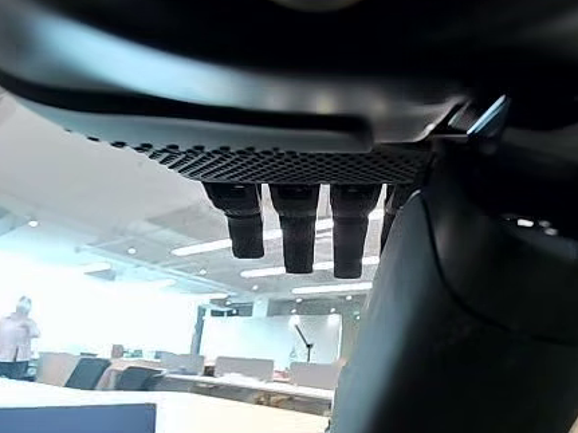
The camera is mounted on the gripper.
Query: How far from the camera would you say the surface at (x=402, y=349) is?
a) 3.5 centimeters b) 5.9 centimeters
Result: b
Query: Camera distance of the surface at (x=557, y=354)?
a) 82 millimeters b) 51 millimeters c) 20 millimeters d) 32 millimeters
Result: b
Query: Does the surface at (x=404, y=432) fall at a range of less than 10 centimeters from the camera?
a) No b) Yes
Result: b
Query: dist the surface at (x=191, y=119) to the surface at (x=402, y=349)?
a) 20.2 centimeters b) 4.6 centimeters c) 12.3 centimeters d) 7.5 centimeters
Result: b
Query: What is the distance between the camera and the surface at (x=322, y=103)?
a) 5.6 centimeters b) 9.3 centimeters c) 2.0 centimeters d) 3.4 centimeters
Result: a
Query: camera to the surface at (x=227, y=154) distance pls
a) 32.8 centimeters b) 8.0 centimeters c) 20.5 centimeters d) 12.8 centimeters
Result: b
